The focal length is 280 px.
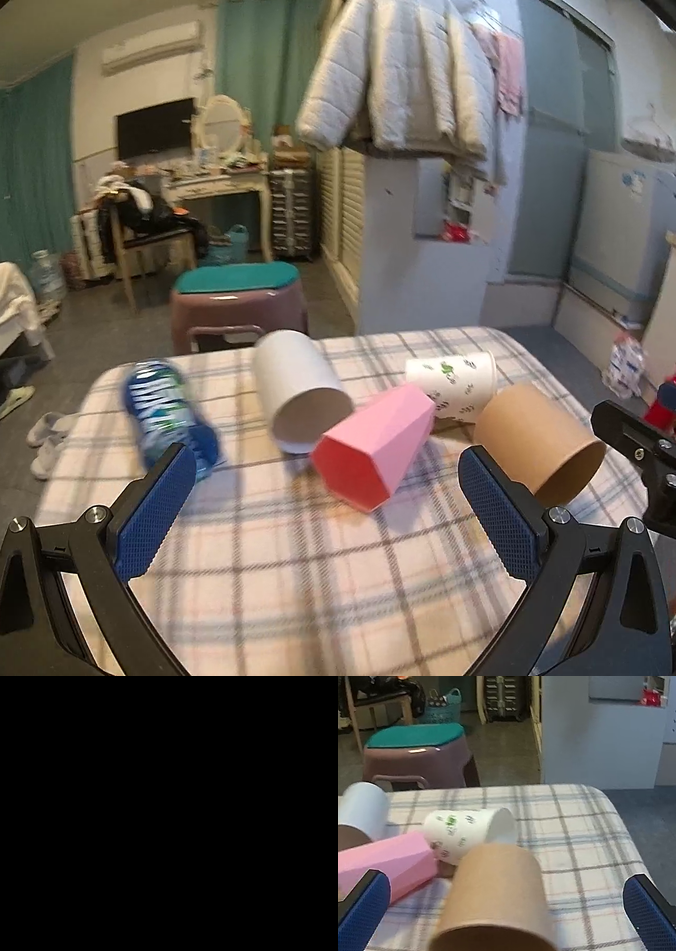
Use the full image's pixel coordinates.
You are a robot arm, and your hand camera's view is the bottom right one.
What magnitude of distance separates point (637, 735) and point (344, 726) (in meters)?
2.618

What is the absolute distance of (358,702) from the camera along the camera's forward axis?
1592 millimetres

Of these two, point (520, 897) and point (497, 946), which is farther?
point (497, 946)

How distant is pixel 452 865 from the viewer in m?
0.300

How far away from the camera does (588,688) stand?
106.8 cm

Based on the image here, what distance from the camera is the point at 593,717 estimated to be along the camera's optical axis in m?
1.141

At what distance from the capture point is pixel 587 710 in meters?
1.125

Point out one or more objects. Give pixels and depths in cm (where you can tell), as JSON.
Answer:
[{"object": "white cup", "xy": [358, 814], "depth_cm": 27.6}, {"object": "pink faceted cup", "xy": [385, 868]}, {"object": "brown paper cup", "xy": [496, 907], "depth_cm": 15.7}]

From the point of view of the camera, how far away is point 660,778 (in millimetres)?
1343

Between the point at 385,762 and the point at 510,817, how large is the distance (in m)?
0.580

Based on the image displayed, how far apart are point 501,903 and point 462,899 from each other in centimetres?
2.6

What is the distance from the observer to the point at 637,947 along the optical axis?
203 mm

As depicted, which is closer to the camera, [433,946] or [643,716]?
[433,946]

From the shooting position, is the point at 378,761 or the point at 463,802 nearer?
the point at 463,802

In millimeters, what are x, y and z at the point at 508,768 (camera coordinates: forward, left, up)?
(1629, -11, 262)

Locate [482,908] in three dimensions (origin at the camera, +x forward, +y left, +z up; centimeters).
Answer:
(15.7, 1.4, -5.5)

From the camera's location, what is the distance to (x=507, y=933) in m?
0.221

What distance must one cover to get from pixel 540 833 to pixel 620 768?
3.634 feet
